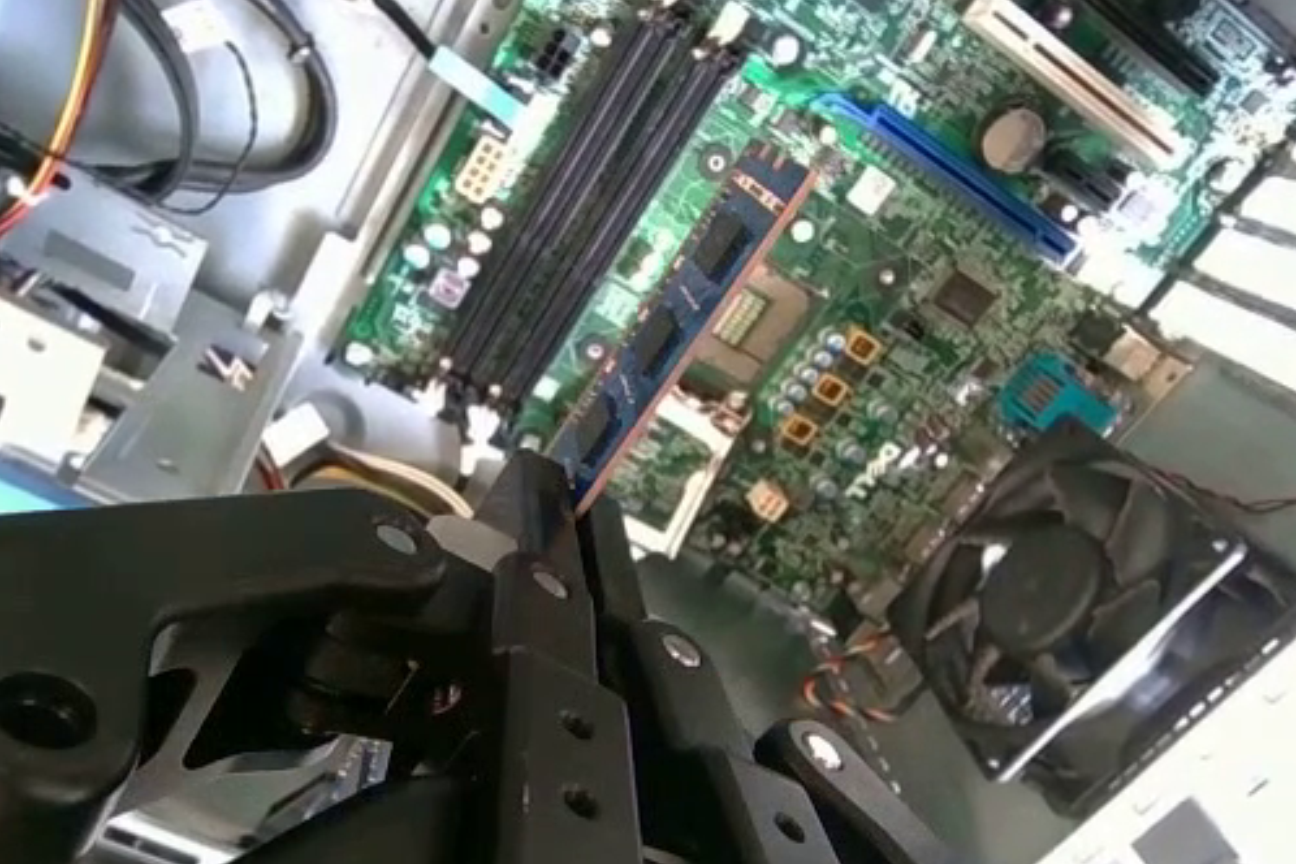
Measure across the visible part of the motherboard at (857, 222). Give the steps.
Real size ≈ 25.1 cm
Edges: (506, 40), (1169, 384)
Size in pixels = √((1169 - 506)² + (384 - 40)²) = 747 px
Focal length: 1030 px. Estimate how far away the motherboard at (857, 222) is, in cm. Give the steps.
Distance from the camera = focal length × real size / size in pixels = 1030 × 25.1 / 747 = 34.6 cm
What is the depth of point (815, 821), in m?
0.092
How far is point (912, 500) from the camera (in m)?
0.408
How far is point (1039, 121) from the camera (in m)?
0.334
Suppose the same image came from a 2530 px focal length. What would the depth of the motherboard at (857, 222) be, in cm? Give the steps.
Distance from the camera = focal length × real size / size in pixels = 2530 × 25.1 / 747 = 85.0 cm
